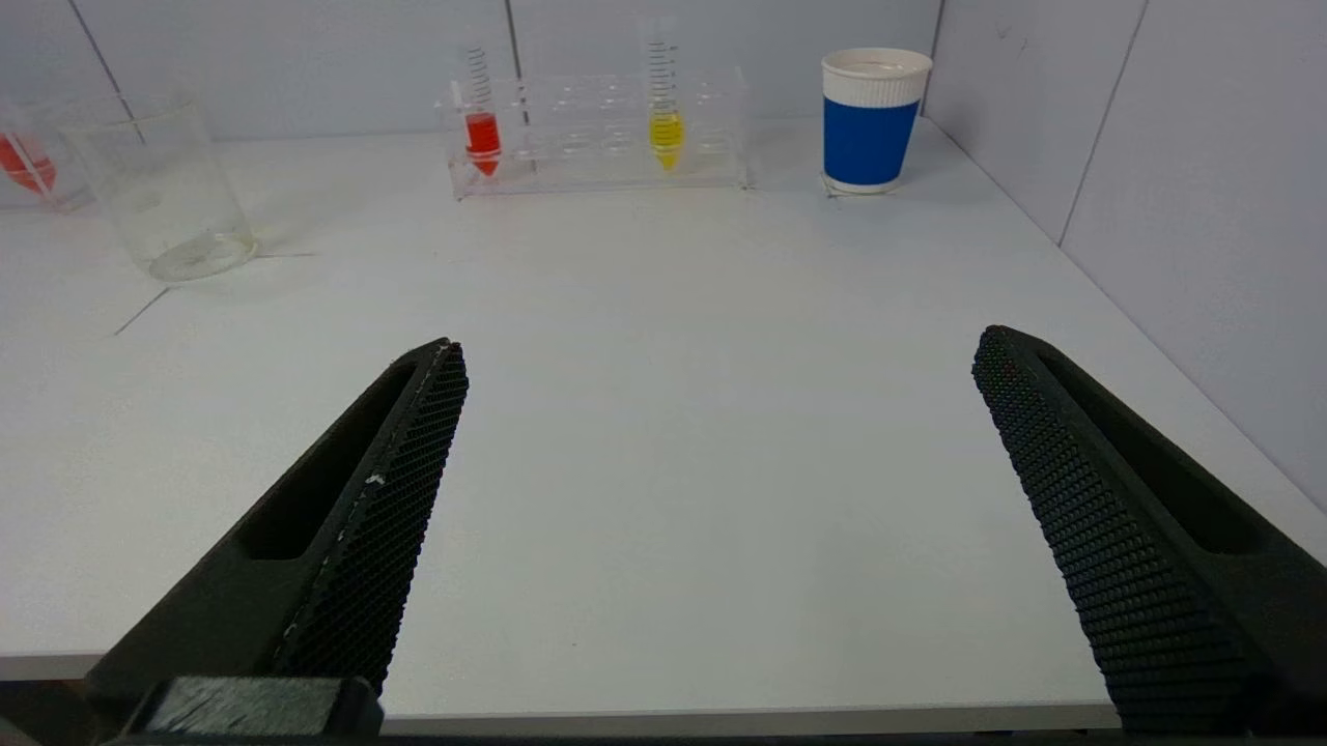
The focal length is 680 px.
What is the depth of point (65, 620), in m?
0.249
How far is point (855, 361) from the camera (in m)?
0.356
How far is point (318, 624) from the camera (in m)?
0.072
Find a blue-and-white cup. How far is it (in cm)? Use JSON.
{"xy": [873, 76], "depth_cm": 45.8}
